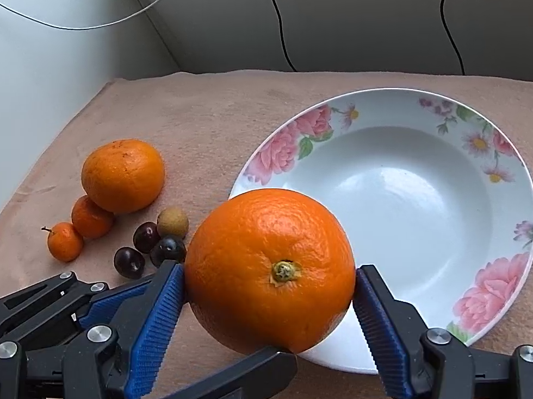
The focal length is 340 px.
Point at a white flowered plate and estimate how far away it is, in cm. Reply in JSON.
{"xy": [400, 188], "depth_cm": 20.0}
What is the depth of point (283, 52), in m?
0.475
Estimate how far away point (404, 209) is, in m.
0.191
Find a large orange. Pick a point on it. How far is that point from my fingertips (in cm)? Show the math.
Where the fingertips would meet: at (268, 276), depth ≈ 12.9 cm
Large orange: at (263, 232), depth ≈ 9.8 cm
Ahead = object depth − fingertip depth = 9.8 − 12.9 = -3.1 cm
Right of the fingertips ≈ -0.2 cm
Down from the fingertips ≈ -2.2 cm
Total distance = √(ahead² + right² + down²) = √((-3.1)² + (-0.2)² + (-2.2)²) = 3.8 cm
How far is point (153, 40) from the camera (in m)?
0.566
